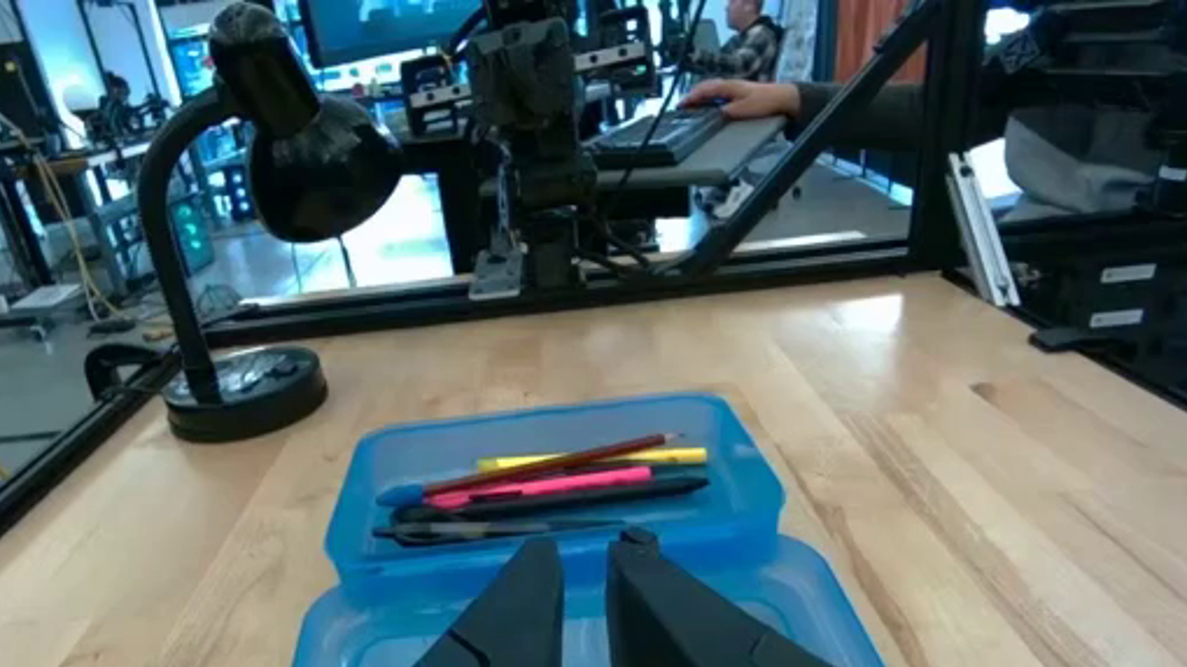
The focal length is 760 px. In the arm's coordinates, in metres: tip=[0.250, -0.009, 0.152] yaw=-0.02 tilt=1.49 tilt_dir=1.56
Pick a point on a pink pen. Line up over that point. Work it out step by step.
Pink pen: at (633, 474)
Going straight down, the gripper lands: below the picture
Error right in the picture ~ 0.045 m
Error up in the picture ~ 0.283 m
Picture right, in the arm's axes = (cos(yaw), sin(yaw)) = (cos(-0.02), sin(-0.02)) = (1.000, -0.020)
Picture up, in the arm's axes = (-sin(yaw), cos(yaw)) = (0.020, 1.000)
Move = error right * picture right + error up * picture up = 0.045 * (1.000, -0.020) + 0.283 * (0.020, 1.000) = (0.051, 0.282) m
Goal = tip + move = (0.250, -0.009) + (0.051, 0.282) = (0.301, 0.273) m
Distance to move = sqrt(0.051**2 + 0.282**2) = 0.287 m
Lined up already (within 0.02 m)? 0.287 >= 0.02, so no
